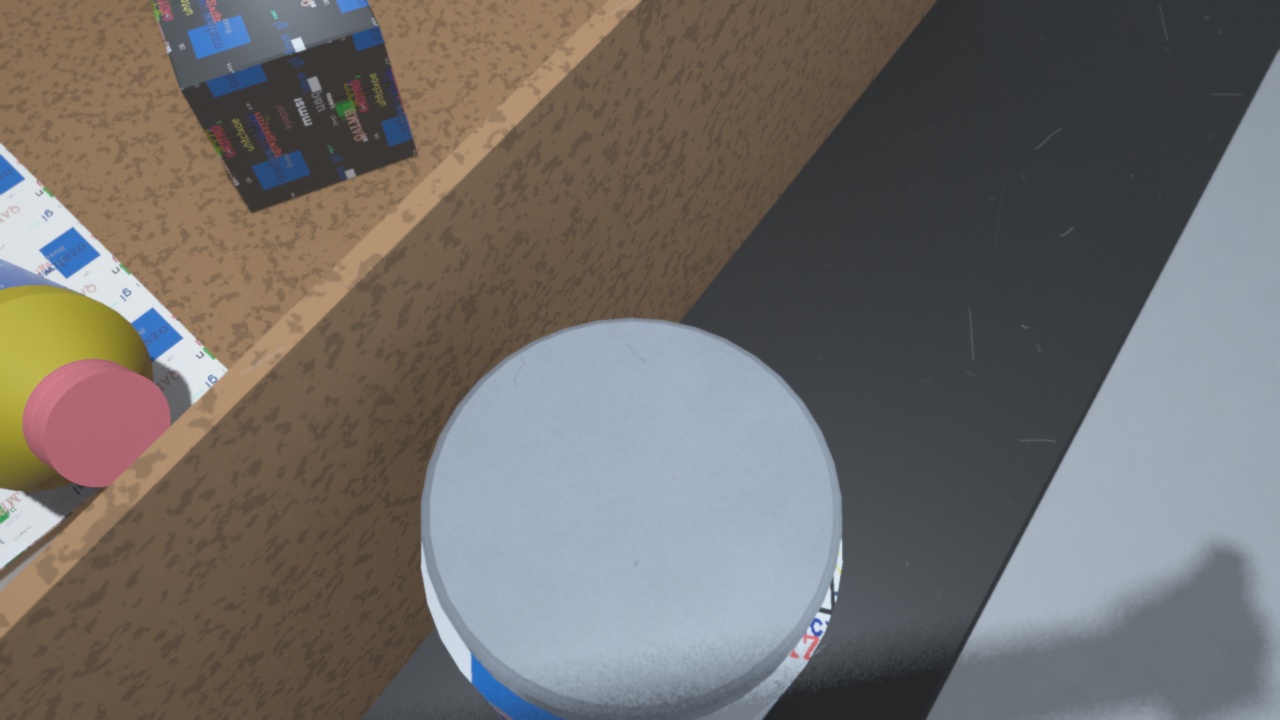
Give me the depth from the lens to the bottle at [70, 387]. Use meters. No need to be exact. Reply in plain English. Seen from the camera, the bottle at [70, 387] lies at a depth of 0.23 metres.
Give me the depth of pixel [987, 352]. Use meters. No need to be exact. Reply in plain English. Seen from the camera, pixel [987, 352] lies at a depth of 0.36 metres.
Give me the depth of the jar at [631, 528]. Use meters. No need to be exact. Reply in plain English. Seen from the camera, the jar at [631, 528] lies at a depth of 0.18 metres.
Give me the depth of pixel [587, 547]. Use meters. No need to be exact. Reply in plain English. Seen from the camera, pixel [587, 547] lies at a depth of 0.17 metres.
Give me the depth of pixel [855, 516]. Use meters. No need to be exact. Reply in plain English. Seen from the camera, pixel [855, 516] lies at a depth of 0.33 metres.
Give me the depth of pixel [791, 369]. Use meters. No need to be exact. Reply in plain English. Seen from the camera, pixel [791, 369] lies at a depth of 0.35 metres.
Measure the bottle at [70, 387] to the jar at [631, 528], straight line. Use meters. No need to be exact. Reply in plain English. The distance from the bottle at [70, 387] to the jar at [631, 528] is 0.15 metres.
